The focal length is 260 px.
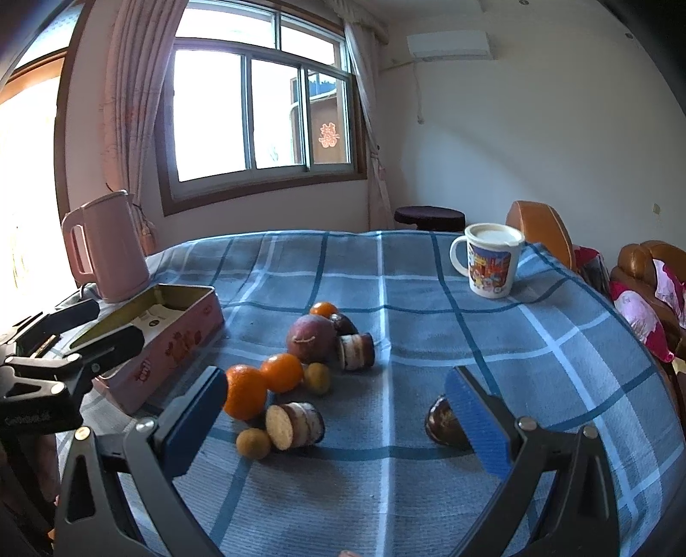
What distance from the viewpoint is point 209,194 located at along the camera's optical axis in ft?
4.062

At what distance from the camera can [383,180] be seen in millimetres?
2371

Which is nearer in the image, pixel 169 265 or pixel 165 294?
pixel 165 294

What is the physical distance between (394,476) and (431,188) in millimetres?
2629

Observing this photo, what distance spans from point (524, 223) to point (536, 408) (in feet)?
3.961

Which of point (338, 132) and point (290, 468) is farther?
point (338, 132)

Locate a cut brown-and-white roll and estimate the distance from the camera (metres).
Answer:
[356,350], 0.236 metres

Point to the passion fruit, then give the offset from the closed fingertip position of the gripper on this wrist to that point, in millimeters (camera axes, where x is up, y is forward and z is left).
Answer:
[311,339], offset (-5, 102, 22)

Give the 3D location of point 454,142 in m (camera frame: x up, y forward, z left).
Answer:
(1.411, 1.970, -1.114)

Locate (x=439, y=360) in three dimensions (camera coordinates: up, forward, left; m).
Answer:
(-0.070, 0.250, -0.108)

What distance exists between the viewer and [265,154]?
5.170 feet

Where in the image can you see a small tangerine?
(324, 309)

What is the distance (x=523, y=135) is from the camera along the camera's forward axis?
152.0 cm

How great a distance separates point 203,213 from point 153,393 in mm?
1270

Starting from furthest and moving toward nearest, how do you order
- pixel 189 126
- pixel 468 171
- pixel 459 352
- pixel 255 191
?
pixel 468 171, pixel 255 191, pixel 189 126, pixel 459 352

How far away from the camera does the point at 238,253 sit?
1.664 feet

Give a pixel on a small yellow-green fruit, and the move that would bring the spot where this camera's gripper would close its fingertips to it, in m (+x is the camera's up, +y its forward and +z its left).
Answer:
(317, 378), offset (-0.037, 0.088, 0.016)

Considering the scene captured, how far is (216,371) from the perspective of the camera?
4.00 inches

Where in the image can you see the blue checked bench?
(429, 300)

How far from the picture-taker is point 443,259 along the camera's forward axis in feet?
1.435

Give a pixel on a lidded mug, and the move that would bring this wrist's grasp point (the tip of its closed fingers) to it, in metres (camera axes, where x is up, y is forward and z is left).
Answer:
(491, 259), offset (0.084, 0.195, -0.222)

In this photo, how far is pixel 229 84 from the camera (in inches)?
45.25

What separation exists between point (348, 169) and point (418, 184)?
2.415 feet
